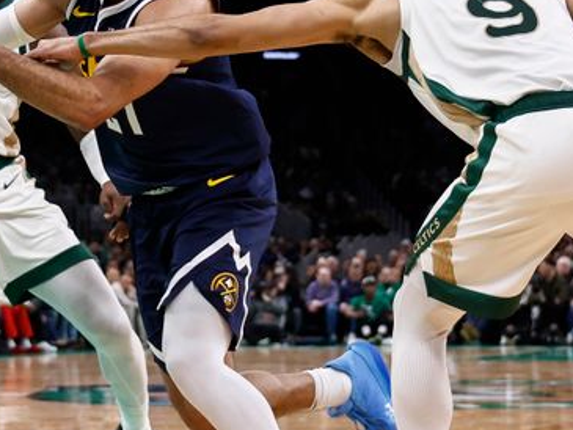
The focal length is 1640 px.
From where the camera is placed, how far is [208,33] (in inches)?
159

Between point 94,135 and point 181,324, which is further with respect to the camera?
point 94,135

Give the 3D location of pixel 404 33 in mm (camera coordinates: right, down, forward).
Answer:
(297, -459, 4184)

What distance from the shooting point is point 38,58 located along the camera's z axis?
4.18 meters

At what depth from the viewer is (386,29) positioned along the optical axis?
13.7 feet

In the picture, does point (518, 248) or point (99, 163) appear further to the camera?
point (99, 163)

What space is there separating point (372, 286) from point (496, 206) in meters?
18.5

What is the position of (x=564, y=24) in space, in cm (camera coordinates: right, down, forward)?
(69, -48, 418)

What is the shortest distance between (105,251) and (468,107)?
69.8 ft

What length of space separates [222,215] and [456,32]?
1091mm

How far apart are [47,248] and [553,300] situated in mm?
16657

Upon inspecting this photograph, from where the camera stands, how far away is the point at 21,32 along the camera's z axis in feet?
17.4

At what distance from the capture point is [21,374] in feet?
48.2

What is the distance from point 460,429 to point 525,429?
350 mm

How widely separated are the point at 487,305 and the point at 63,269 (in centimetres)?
209

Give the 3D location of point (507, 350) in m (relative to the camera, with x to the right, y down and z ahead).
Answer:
(2.61, 1.61, 19.74)

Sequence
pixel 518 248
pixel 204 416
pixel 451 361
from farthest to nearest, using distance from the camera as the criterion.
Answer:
1. pixel 451 361
2. pixel 204 416
3. pixel 518 248

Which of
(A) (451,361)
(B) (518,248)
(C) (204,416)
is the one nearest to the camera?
(B) (518,248)

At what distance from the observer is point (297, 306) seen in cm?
2320

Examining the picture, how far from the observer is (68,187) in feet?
98.5

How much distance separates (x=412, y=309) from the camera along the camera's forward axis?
14.0ft

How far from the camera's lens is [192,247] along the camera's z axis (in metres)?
4.83

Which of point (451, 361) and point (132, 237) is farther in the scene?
point (451, 361)
